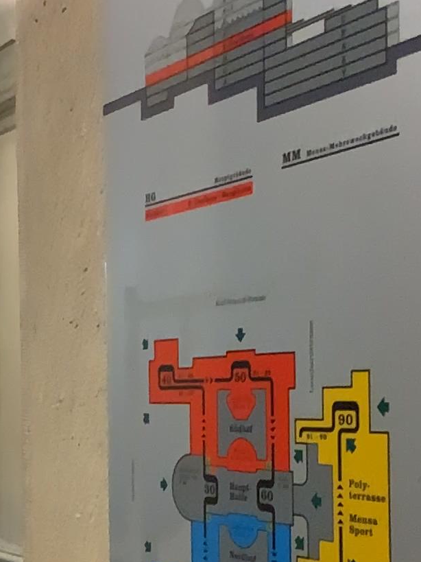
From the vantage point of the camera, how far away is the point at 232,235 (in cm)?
85

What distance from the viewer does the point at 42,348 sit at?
1126 millimetres

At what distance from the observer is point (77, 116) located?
3.55 feet

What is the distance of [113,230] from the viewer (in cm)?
99

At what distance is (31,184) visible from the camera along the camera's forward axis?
1.15m

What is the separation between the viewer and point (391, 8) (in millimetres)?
720

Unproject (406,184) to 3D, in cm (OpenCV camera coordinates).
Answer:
(12, -6, 70)

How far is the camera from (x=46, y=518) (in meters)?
1.10

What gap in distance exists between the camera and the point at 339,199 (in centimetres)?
75

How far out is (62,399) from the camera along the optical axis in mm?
1088

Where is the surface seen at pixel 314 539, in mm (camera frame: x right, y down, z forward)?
(73, 180, 755)
